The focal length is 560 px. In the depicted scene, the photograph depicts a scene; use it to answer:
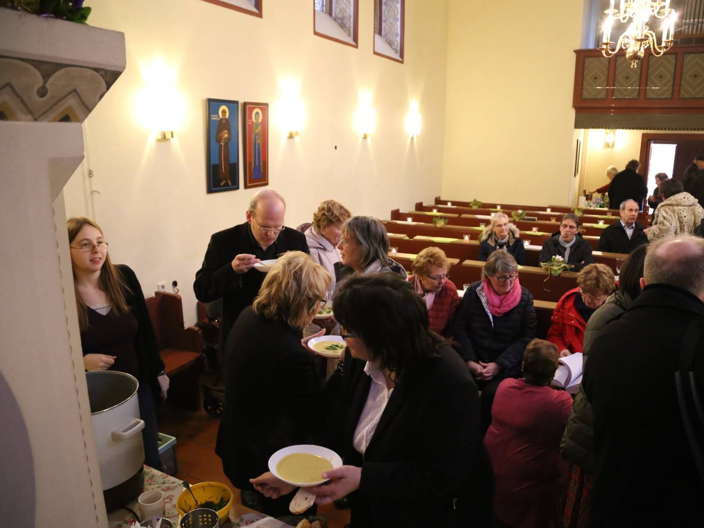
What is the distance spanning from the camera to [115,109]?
15.4ft

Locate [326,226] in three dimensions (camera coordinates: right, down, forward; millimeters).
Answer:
(-192, -290, 4278)

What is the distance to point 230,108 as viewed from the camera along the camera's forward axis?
6.09 meters

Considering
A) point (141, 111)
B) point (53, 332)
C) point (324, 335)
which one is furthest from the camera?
point (141, 111)

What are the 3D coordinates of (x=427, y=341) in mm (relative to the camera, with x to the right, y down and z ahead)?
(217, 225, 1616)

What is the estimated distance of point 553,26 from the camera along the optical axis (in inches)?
470

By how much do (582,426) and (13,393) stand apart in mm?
2069

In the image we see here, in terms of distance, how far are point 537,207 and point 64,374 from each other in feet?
37.8

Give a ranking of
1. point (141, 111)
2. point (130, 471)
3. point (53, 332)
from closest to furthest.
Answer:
point (53, 332)
point (130, 471)
point (141, 111)

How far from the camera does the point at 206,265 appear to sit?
3426 mm

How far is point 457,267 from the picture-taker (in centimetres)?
573

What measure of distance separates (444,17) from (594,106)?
3.80 metres

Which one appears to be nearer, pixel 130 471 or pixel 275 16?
pixel 130 471

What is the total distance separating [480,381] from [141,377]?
219 cm

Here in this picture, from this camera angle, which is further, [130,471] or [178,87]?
[178,87]

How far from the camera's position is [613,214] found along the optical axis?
33.1 ft

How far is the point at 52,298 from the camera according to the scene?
107 centimetres

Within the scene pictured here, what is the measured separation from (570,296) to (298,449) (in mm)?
2677

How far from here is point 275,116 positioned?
22.9 ft

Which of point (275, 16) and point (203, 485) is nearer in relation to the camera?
point (203, 485)

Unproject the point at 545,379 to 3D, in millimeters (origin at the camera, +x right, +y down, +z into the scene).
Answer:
(930, 552, 2681)

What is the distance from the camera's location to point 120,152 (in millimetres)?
4806

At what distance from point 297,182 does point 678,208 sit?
4.54m
